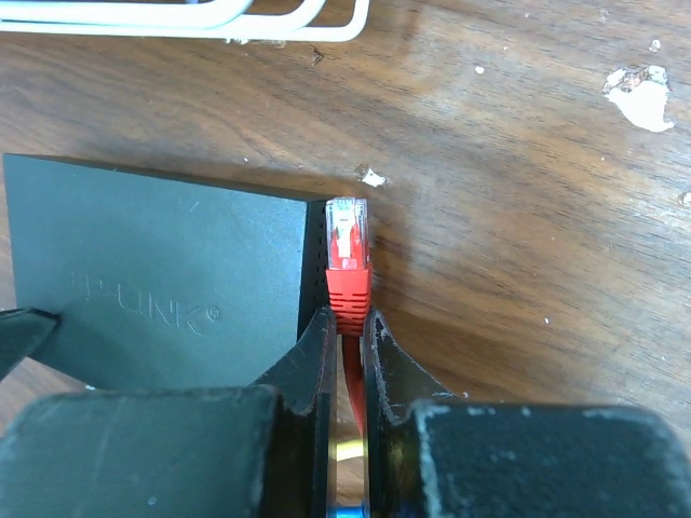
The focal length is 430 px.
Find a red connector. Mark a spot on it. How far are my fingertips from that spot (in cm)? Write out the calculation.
Where the fingertips would meet: at (350, 316), depth ≈ 14.9 cm
Red connector: at (349, 274), depth ≈ 12.9 cm
Ahead = object depth - fingertip depth = 12.9 - 14.9 = -2.0 cm
Right of the fingertips ≈ 0.0 cm
Down from the fingertips ≈ -1.5 cm
Straight-line distance = √(ahead² + right² + down²) = √((-2.0)² + 0.0² + (-1.5)²) = 2.5 cm
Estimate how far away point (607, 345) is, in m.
0.125
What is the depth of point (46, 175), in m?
0.175
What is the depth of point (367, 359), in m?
0.100
